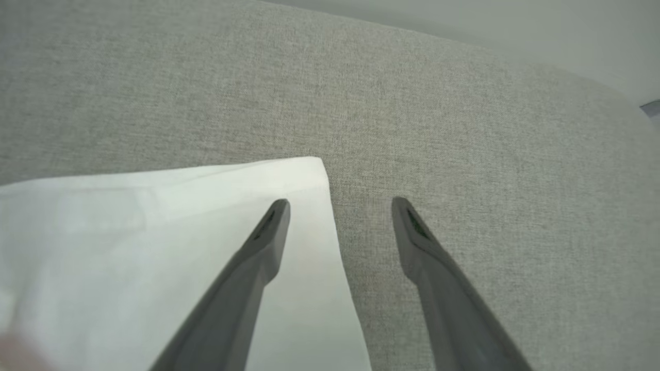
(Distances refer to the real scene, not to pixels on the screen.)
What's the spatial distance between the point at (587, 256) and the point at (237, 163)? Answer: The distance is about 8.4 inches.
Let me know the depth of the point at (587, 256). Answer: About 6.0 inches from the camera.
Give me the direct distance from the white sleeve at (129, 248) to the point at (567, 283). Answer: Roughly 9.0 inches in a straight line.
How far back from the lens is the white sleeve at (129, 248)? Answer: The camera is 4.0 inches from the white sleeve at (129, 248).
Tell me how far into the scene the point at (55, 143) sits, measured from the camera. Answer: The camera is 4.2 inches from the point at (55, 143).
